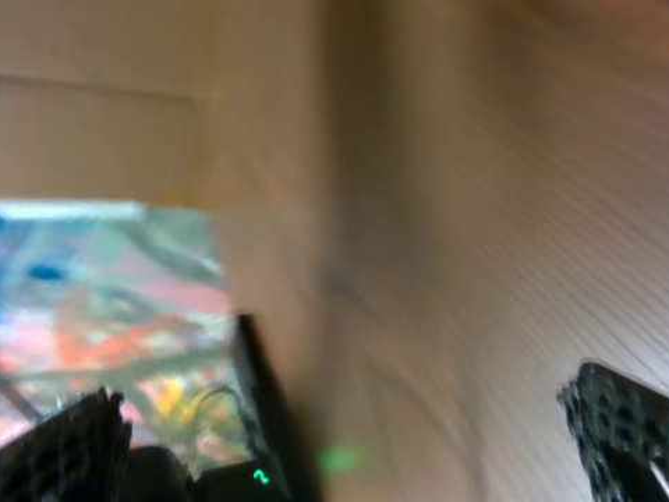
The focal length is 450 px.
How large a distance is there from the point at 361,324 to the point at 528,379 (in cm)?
13.5

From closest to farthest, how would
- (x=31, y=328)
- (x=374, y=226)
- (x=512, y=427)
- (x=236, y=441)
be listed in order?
(x=512, y=427) < (x=374, y=226) < (x=31, y=328) < (x=236, y=441)

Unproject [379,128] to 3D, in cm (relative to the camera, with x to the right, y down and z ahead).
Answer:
(2.8, -7.4, 27.6)

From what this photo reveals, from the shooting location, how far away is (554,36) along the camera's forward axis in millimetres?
167

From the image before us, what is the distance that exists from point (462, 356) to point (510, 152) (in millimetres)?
96

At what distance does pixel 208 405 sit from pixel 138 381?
0.227 meters

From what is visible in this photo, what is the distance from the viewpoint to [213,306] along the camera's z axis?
1041 mm

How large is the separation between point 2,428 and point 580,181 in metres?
1.277

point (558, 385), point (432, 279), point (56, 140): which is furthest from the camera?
point (56, 140)

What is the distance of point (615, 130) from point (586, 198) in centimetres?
2.4

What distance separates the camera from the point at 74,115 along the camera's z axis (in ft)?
2.307

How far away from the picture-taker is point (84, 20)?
635mm

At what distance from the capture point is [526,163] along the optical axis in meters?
0.180

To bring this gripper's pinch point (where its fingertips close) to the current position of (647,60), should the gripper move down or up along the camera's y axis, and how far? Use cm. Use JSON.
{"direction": "up", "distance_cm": 9.3}

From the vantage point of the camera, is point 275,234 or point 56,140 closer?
point 275,234

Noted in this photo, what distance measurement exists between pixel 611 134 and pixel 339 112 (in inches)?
8.02

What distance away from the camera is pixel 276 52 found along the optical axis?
438 mm

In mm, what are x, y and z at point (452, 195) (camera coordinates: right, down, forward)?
(57, -27, 220)

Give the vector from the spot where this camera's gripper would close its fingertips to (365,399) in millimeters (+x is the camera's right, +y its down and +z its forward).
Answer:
(23, 65, 207)

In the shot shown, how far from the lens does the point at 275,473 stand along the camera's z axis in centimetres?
39.6

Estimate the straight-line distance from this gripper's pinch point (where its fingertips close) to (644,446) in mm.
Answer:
55

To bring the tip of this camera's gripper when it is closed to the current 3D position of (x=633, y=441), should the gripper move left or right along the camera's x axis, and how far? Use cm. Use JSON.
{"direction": "right", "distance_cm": 4.8}

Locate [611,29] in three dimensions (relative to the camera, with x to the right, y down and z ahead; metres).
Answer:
(0.091, -0.073, 0.148)

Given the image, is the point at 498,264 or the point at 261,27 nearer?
the point at 498,264

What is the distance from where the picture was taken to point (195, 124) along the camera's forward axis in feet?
2.561

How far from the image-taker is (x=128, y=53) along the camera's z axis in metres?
0.679

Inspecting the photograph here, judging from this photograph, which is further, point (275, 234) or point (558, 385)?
point (275, 234)
